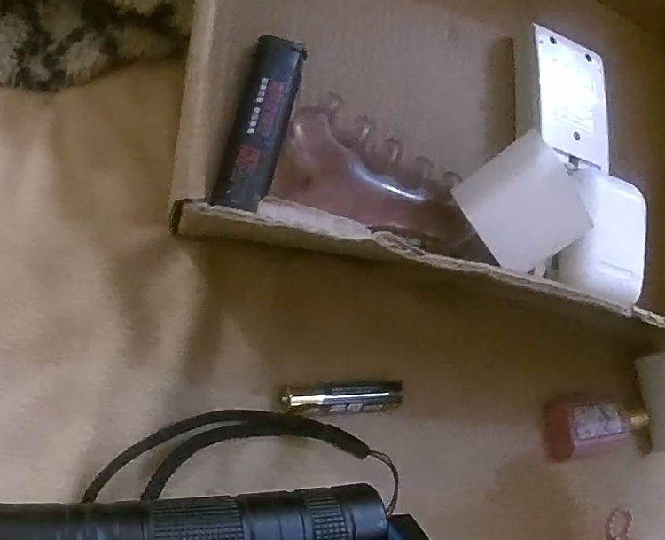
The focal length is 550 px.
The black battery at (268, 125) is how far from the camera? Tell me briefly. Somewhere near 19.6 cm.
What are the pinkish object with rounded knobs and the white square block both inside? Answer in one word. Box
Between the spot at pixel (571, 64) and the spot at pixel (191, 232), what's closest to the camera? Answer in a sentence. The spot at pixel (191, 232) is nearer the lens.
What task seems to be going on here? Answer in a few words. Sorting small items into a box
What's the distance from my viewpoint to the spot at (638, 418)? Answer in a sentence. The depth is 22.9 cm.
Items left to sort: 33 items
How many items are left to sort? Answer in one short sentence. There are 33 items left to sort.
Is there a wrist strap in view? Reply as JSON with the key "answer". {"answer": "yes"}
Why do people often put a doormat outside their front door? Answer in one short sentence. It lets people wipe dirt off their shoes before going inside.
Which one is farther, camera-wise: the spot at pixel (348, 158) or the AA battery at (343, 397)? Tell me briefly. The spot at pixel (348, 158).
